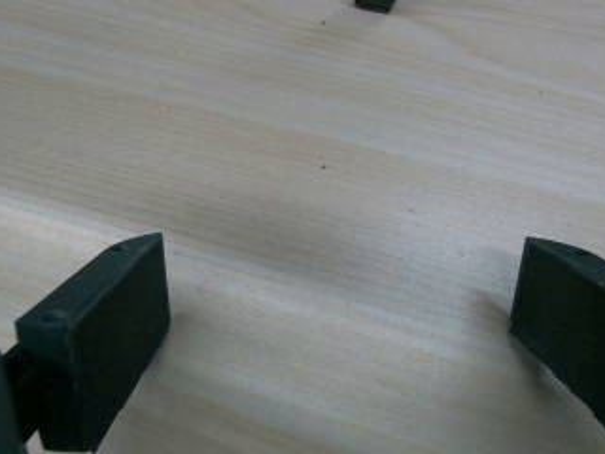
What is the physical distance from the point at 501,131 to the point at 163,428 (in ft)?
0.417

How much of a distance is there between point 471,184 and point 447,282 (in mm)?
33

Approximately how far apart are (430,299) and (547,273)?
3.2cm

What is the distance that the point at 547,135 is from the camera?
0.130 m

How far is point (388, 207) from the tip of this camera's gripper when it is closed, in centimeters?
2.1

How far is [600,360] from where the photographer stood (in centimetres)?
6.6

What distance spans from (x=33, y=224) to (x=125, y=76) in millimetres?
61

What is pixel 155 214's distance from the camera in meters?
0.117

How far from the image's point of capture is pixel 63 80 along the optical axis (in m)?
0.142

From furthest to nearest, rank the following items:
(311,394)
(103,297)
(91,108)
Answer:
(91,108) > (311,394) > (103,297)

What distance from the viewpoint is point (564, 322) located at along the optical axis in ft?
0.239

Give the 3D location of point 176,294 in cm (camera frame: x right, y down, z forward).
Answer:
(-3.2, 1.7, 10.5)

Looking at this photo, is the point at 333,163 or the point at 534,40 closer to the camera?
the point at 333,163

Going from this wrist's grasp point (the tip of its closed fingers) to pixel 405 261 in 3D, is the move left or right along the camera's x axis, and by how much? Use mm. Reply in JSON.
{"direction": "right", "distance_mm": 19}

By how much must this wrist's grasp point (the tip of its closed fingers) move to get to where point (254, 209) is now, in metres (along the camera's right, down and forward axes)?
(-0.022, -0.012, 0.005)

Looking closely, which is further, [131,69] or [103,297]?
[131,69]

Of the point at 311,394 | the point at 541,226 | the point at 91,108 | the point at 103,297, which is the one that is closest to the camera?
the point at 103,297

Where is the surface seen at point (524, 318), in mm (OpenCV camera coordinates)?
(49, 20, 90)

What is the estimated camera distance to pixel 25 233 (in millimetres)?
114

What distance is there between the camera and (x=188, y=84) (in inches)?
5.56

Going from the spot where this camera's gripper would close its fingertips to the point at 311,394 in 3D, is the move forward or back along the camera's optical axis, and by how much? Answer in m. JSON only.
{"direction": "back", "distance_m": 0.019}

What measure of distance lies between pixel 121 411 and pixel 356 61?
0.129 metres

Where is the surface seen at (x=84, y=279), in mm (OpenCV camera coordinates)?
(-36, 9, 68)

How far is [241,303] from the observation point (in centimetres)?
10.4

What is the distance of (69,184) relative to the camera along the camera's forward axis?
12.2cm

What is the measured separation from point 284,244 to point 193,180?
3.5cm

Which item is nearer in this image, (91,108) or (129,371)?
(129,371)
